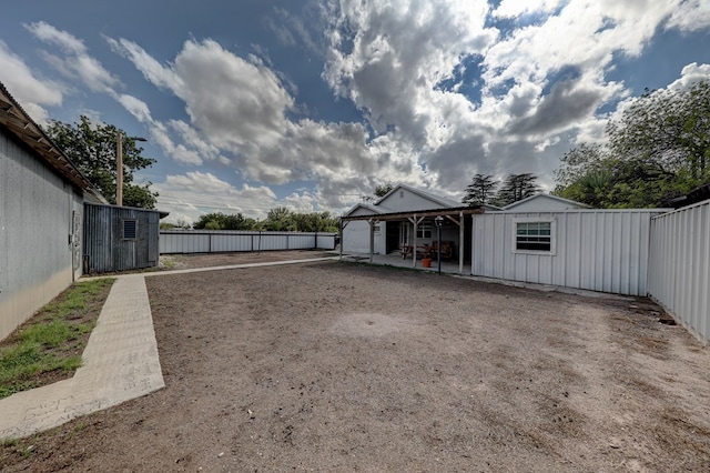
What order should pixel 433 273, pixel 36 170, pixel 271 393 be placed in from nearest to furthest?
pixel 271 393
pixel 36 170
pixel 433 273

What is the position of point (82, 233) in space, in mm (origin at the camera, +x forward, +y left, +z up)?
(9000, 9746, 99)

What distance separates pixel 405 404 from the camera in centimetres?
233

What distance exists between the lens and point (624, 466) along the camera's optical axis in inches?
65.2

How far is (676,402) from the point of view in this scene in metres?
2.35

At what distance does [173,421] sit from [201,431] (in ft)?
1.07

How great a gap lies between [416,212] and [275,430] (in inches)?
397

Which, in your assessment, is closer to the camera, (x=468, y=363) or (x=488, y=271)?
(x=468, y=363)

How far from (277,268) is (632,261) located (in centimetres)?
1232

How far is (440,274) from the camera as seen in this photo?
33.3ft

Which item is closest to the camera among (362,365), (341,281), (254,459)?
(254,459)

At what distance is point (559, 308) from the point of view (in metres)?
5.58

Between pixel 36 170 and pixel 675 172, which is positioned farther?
pixel 675 172

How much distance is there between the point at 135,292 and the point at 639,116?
19466 millimetres

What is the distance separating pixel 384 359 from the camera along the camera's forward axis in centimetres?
324

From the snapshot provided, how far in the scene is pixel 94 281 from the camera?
8.00 m

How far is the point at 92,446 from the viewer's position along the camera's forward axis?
1802 mm

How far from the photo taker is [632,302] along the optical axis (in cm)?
598

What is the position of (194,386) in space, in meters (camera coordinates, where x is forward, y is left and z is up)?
(2.63, 1.67, -1.57)

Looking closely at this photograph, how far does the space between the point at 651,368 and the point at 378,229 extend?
15.1 meters

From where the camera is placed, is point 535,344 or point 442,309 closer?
point 535,344

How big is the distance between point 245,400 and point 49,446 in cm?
129

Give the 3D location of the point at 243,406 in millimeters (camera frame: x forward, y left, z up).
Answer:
(2299, 1019, -1556)
